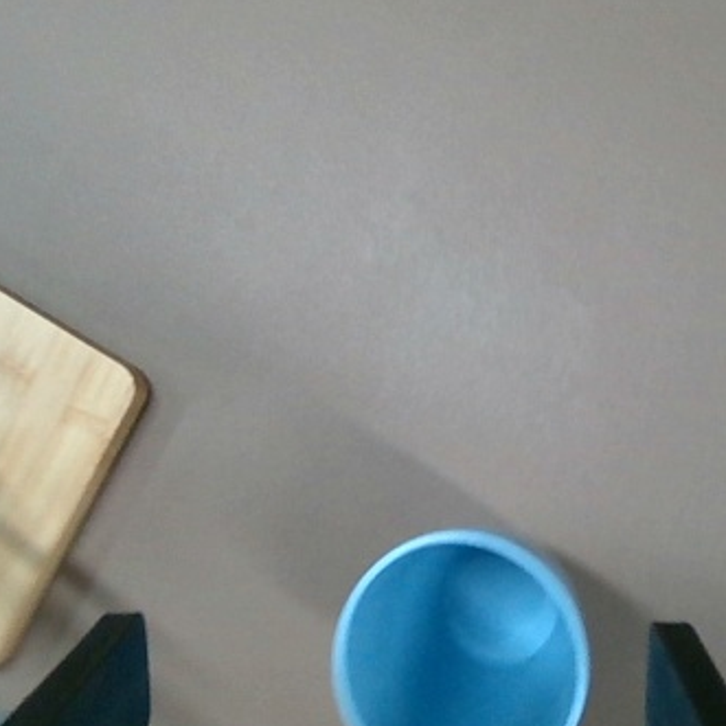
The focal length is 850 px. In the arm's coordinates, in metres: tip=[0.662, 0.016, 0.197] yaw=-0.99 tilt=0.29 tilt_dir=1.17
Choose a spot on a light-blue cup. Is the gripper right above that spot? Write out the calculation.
Light-blue cup: at (461, 661)
Spot straight below the gripper: (508, 564)
Offset right in the image ≈ -0.020 m
Offset up in the image ≈ -0.040 m
Image right, in the arm's axes = (cos(yaw), sin(yaw)) = (cos(-0.99), sin(-0.99)) = (0.549, -0.836)
Image up, in the arm's axes = (-sin(yaw), cos(yaw)) = (0.836, 0.549)
Move = offset right × image right + offset up × image up = -0.020 × (0.549, -0.836) + (-0.040) × (0.836, 0.549) = (-0.044, -0.005) m
New position = tip + move = (0.662, 0.016) + (-0.044, -0.005) = (0.618, 0.011) m
Distance to move = √((-0.044)² + (-0.005)²) = 0.044 m
Lined up (within 0.02 m)? 0.044 ≥ 0.02, so no
